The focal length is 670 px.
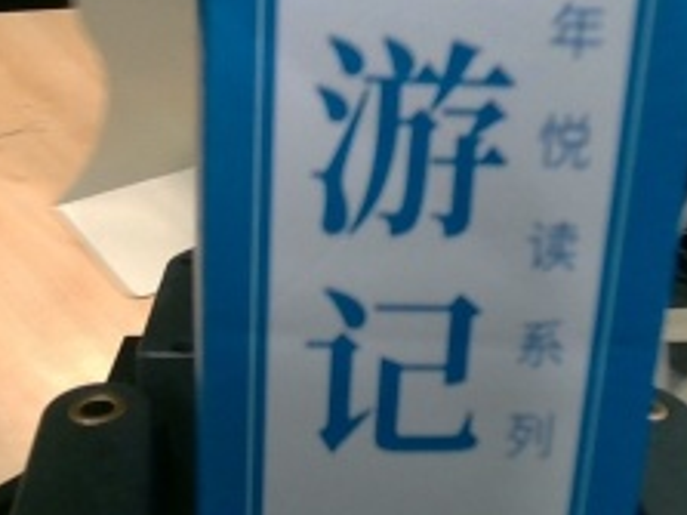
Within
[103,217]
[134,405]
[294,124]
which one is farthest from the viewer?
[103,217]

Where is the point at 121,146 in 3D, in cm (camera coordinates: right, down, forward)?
(-13.3, -6.7, 38.8)

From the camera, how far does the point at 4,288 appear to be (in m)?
0.324

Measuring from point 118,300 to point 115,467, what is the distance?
11.61 inches

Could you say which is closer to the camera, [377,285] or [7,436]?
[377,285]

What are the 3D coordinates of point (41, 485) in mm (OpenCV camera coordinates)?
(-30, 23, 64)

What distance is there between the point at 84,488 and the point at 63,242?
1.070ft

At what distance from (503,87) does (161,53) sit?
0.351 m

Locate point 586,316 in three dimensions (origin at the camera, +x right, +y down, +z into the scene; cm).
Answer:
(2.0, 0.5, 5.7)

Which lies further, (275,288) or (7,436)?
(7,436)

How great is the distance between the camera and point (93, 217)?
0.383 m

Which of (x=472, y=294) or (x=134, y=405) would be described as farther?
(x=134, y=405)

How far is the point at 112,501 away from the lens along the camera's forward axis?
0.063m

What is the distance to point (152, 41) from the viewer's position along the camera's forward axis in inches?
14.01

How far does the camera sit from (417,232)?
0.054 metres

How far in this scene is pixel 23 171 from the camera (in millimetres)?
391

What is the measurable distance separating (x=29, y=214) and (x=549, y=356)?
1.208 feet

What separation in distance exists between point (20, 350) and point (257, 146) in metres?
0.295

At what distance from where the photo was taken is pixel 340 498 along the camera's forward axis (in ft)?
0.194

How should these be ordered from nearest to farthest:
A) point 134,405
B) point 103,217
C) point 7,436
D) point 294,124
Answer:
point 294,124
point 134,405
point 7,436
point 103,217

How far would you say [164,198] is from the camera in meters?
0.419

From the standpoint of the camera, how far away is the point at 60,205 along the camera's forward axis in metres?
0.378

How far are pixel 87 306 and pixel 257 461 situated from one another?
306mm
